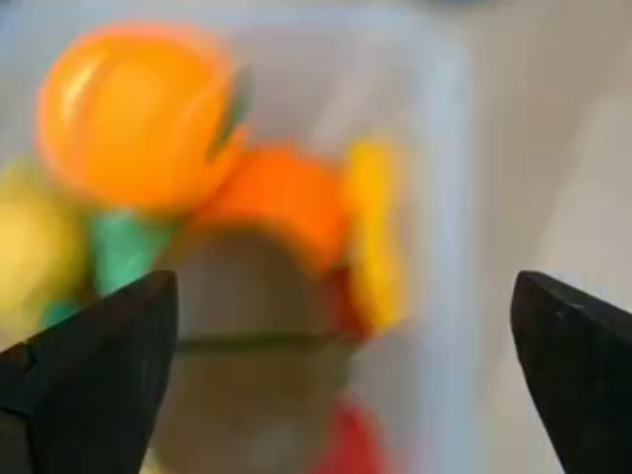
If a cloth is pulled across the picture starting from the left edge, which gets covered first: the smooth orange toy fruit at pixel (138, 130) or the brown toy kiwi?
the smooth orange toy fruit
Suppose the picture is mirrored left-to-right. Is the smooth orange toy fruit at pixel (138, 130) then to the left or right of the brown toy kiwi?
right
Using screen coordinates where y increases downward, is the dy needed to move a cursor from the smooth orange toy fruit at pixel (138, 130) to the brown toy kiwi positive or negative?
positive
